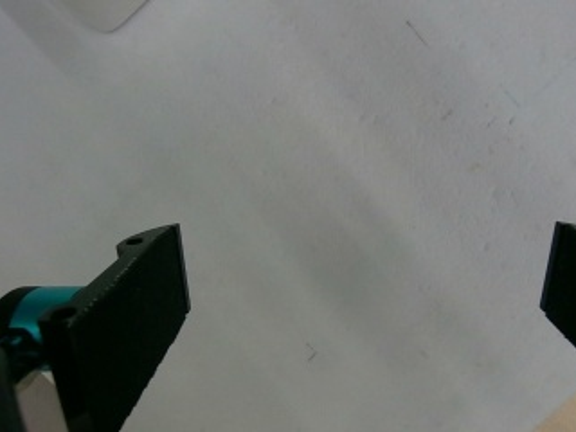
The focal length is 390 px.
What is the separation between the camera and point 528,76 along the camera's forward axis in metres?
0.170

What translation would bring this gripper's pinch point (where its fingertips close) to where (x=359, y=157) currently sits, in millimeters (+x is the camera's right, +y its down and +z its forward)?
(14, -33, 67)

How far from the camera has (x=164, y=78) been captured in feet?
0.598

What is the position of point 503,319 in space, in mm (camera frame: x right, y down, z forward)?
(103, 49, 178)

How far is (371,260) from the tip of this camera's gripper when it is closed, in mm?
74

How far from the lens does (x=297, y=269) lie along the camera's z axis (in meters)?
0.183

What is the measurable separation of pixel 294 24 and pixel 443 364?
17.3 cm

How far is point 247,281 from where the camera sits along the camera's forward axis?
18.5 centimetres

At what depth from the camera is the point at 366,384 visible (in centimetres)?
18.4

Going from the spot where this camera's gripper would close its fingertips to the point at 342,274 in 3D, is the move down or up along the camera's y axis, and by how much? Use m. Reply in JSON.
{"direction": "down", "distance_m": 0.021}

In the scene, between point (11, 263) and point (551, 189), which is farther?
point (11, 263)

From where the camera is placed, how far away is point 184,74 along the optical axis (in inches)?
7.15

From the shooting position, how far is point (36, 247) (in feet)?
0.630

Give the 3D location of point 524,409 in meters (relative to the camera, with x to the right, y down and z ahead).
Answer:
(0.115, 0.094, 0.180)

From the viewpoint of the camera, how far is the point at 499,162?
174 mm

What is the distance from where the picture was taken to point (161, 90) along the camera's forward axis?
183 millimetres

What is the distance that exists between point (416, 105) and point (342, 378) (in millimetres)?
133

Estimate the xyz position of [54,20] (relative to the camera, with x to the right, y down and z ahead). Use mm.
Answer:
(-104, -88, 185)

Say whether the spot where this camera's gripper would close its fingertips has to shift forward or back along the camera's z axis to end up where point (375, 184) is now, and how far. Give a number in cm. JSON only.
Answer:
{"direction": "forward", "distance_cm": 6.7}

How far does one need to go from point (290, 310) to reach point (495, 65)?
0.148m

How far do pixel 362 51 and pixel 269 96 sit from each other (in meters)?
0.047

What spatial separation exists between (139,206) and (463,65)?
162 millimetres

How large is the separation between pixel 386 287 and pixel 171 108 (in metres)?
0.128
